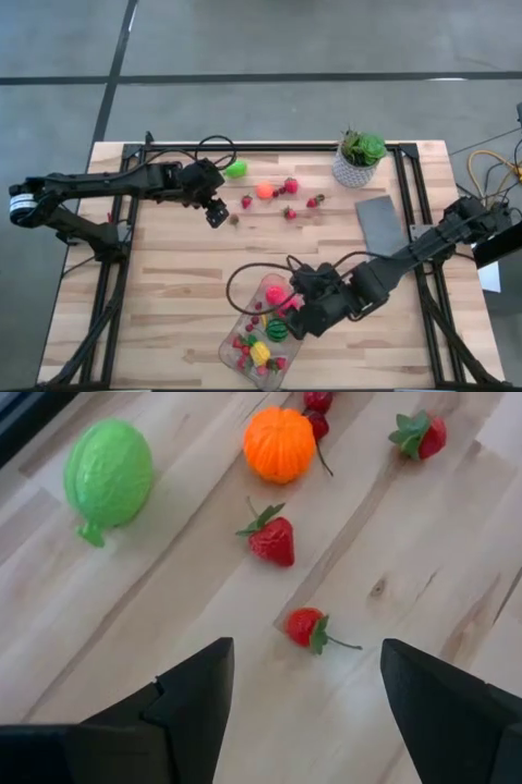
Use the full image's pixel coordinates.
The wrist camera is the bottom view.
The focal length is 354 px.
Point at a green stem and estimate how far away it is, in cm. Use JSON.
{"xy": [320, 638], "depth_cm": 23.7}
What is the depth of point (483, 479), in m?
0.281
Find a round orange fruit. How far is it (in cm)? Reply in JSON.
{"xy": [279, 444], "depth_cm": 23.7}
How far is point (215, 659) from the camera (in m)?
0.087
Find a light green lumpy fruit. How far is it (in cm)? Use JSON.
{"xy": [109, 472], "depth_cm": 21.9}
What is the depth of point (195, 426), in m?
0.275
